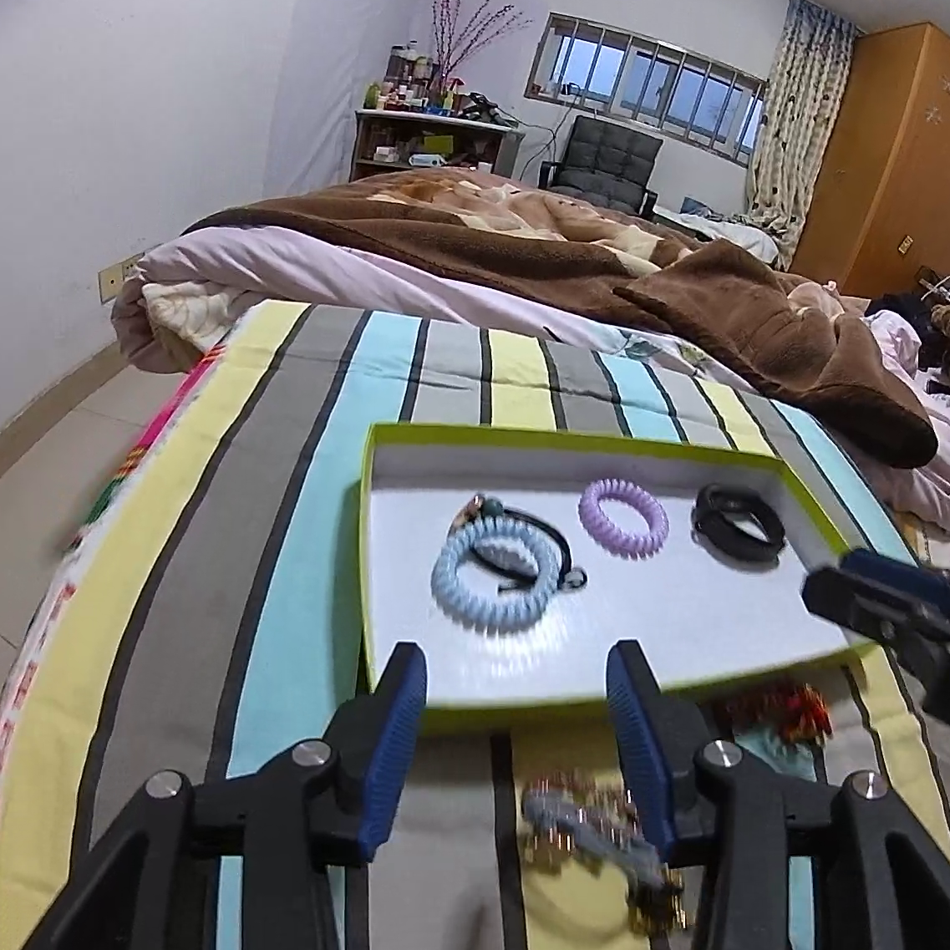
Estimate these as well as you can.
Prompt: Would you say the blue coil is wider than 110 millimetres? Yes or no?
Response: No

Prompt: Next: the blue coil or the brown blanket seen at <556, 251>, which is closer to the camera? Tell me briefly.
Response: I'd say the blue coil.

Prompt: Can you measure the brown blanket seen at <556, 251> to the striped bedspread seen at <194, 639>? Tell me briefly.
Response: About 753 millimetres.

